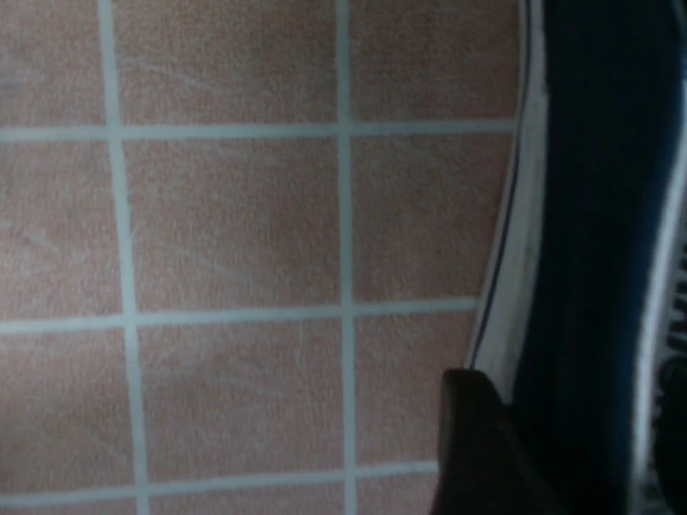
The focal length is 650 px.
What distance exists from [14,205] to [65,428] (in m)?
0.055

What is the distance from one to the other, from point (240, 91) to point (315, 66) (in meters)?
0.018

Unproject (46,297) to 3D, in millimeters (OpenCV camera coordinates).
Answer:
(-70, 10, 149)

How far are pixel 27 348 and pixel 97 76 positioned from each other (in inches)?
2.58

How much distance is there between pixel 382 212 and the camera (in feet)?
0.522

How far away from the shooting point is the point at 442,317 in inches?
6.56

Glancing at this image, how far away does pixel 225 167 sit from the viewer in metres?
0.151

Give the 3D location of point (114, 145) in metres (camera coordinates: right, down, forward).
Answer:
(-0.052, -0.026, 0.146)

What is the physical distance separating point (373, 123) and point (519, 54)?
0.038 m

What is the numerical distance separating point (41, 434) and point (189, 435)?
35 mm

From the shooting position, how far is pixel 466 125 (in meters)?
0.158

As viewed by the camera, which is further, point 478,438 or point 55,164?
point 55,164

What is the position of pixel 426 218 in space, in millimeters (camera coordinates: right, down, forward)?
(20, -10, 161)

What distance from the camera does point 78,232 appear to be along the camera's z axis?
0.486 feet

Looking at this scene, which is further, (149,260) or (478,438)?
(149,260)

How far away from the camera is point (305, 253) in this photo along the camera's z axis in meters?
0.158

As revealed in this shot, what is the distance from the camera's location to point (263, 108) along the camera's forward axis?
15.1 cm

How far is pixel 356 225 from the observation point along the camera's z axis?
0.521ft

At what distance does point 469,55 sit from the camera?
0.508 feet

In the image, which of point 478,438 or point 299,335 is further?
point 299,335

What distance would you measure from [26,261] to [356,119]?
8.4 cm
